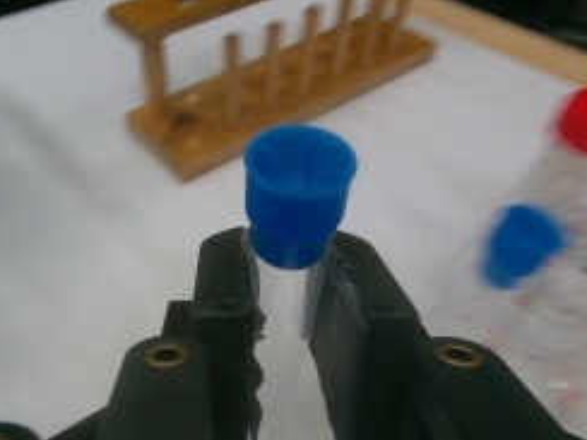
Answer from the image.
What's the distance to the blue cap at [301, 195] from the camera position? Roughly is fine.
6 cm
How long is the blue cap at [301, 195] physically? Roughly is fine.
2 cm
